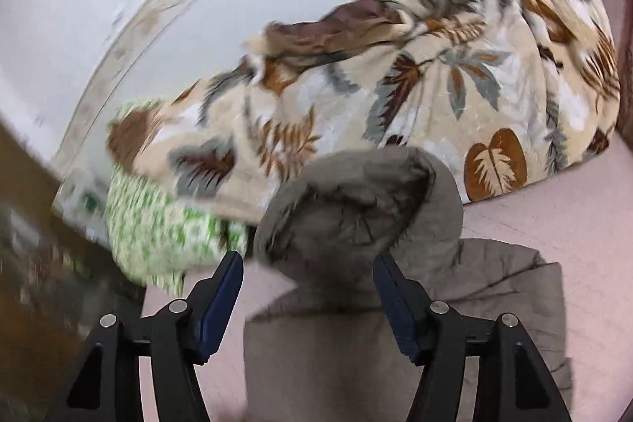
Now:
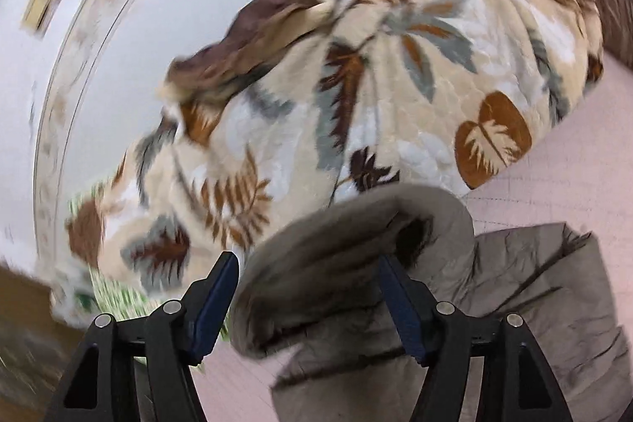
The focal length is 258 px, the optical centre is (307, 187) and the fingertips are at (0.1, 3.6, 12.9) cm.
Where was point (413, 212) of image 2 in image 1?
[425, 164]
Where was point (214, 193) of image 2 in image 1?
[274, 130]
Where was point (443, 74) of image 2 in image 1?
[473, 103]
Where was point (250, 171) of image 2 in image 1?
[306, 125]
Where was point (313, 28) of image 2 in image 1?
[391, 39]
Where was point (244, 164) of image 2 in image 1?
[304, 118]
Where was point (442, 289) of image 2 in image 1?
[425, 266]
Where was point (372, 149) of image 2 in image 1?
[405, 139]
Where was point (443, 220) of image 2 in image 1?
[441, 188]
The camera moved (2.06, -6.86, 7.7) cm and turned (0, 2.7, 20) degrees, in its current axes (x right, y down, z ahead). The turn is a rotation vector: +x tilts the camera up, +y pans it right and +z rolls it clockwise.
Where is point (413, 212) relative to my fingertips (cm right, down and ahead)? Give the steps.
Match in image 1: (425, 164)
Lens distortion: too large to triangulate
Depth ≈ 14.1 cm
Right of the camera ≈ 6.2 cm
Down from the camera ≈ 1.4 cm
From the fingertips = (right, down, depth) − fingertips = (6.2, 1.4, 14.1) − (0.1, 3.6, 12.9) = (6.1, -2.2, 1.2) cm
Would closing now pinch that exact spot? no
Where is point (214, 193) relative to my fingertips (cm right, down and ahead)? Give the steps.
Match in image 1: (274, 130)
Lens distortion: small
Corrected for the turn = (274, 130) rotated by (0, -2.7, -20) degrees = (244, 146)
Shift in y = 146 − 193 = -47 px
Pixels from centre = 146 − 187 = -41 px
Depth = (focal length × move down − pixels from centre × move ahead) ÷ shift = (258 × (-6.86) − (-41) × 7.7) ÷ (-47) = (-1769.88 − (-315.7)) ÷ (-47) = -1454.18 ÷ (-47) = 30.9 cm
Right of the camera ≈ -11.7 cm
Down from the camera ≈ 0.7 cm
From the fingertips = (right, down, depth) − fingertips = (-11.7, 0.7, 30.9) − (0.1, 3.6, 12.9) = (-11.8, -2.9, 18.0) cm
Would closing now pinch that exact spot? no
